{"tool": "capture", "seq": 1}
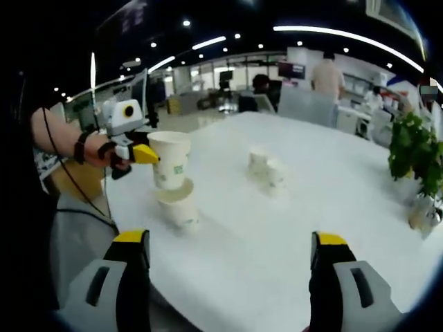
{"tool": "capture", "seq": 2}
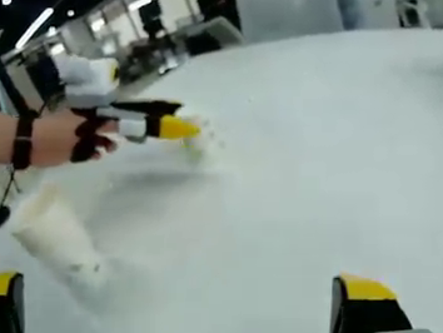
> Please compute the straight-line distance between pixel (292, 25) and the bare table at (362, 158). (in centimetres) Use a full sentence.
distance from pixel (292, 25) to the bare table at (362, 158) is roughly 87.5 centimetres
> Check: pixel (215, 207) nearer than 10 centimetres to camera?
No.
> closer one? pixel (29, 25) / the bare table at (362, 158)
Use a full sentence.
Between pixel (29, 25) and the bare table at (362, 158), the one more in the foreground is the bare table at (362, 158).
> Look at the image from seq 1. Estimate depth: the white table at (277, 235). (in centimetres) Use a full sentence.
The white table at (277, 235) is at a depth of 26.1 centimetres.
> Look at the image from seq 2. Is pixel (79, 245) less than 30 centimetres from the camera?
Yes.
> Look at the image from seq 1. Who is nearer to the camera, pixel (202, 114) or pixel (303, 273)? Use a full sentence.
Of pixel (202, 114) and pixel (303, 273), the one in front from the camera's view is pixel (303, 273).
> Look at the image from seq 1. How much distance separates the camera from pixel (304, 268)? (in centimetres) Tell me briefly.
The distance between the lens and pixel (304, 268) is 19.0 centimetres.
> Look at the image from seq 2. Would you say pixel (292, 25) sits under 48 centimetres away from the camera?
No.
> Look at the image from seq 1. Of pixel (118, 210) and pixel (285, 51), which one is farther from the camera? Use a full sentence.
Of pixel (285, 51) and pixel (118, 210), the more remote from the camera is pixel (285, 51).
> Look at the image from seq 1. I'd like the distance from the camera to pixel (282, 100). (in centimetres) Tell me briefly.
Measured from the camera, pixel (282, 100) is 103.3 centimetres away.
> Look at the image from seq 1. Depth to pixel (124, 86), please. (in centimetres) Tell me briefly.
The camera is separated from pixel (124, 86) by 402.5 centimetres.
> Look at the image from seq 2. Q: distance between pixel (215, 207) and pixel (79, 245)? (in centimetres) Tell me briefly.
The distance of pixel (215, 207) from pixel (79, 245) is about 16.1 centimetres.
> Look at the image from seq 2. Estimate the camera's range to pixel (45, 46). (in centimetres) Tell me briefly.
The camera sees pixel (45, 46) at a depth of 435.9 centimetres.
